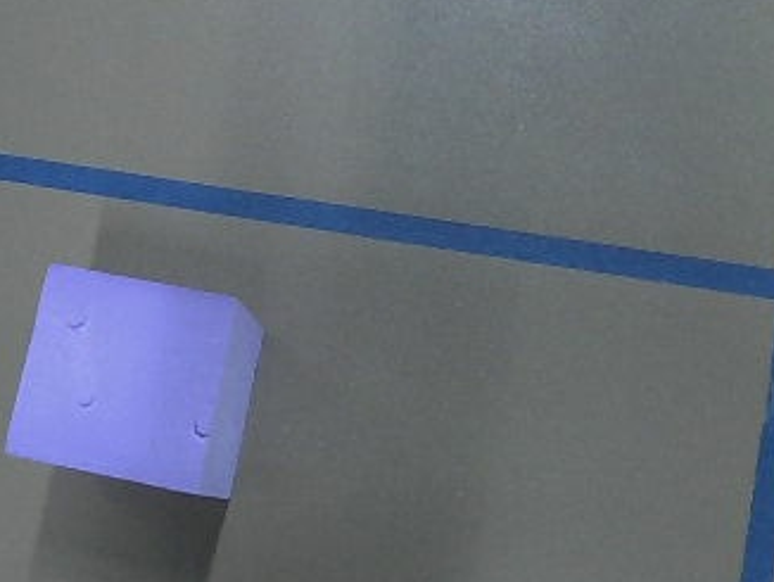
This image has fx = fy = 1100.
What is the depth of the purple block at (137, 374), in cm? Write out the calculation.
Actual span ≈ 5.8 cm
Opposite edges: (117, 475), (155, 284)
Apparent span = √((155 − 117)² + (475 − 284)²) = 195 px
Depth = focal length × actual span ÷ apparent span = 1100 × 5.8 ÷ 195 = 32.7 cm
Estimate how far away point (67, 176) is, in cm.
40.4
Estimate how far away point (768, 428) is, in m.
0.36
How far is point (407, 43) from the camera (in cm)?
39.3
